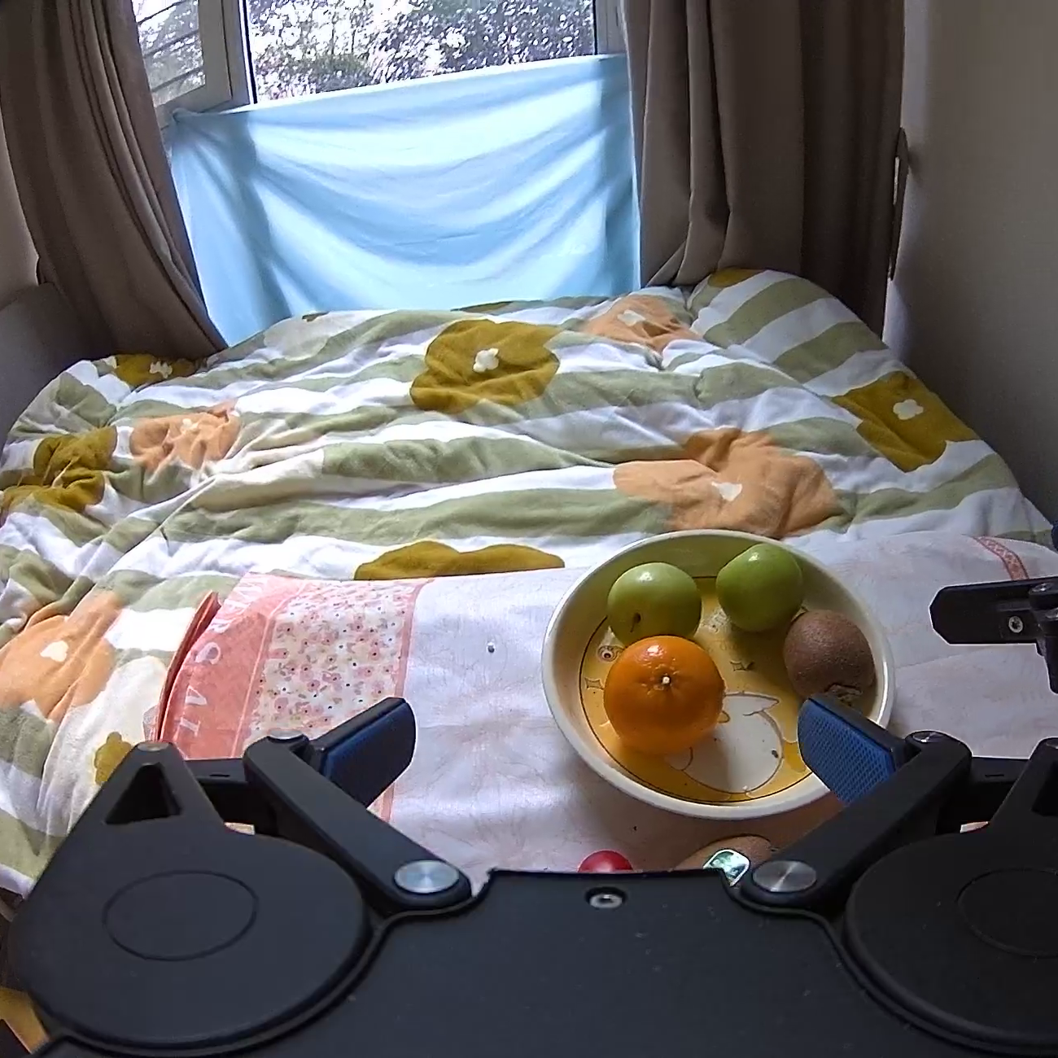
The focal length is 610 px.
<question>Please state how far the bowl at (748, 769) has to travel left/right, up/down and forward/back, in directions relative to the camera, to get to the large orange at (662, 696). (Unit: centimetres)</question>
<answer>left: 4.9 cm, up: 4.7 cm, back: 2.0 cm</answer>
<question>Is the width of the large orange at (662, 696) over 4 cm? Yes or no?</question>
<answer>yes</answer>
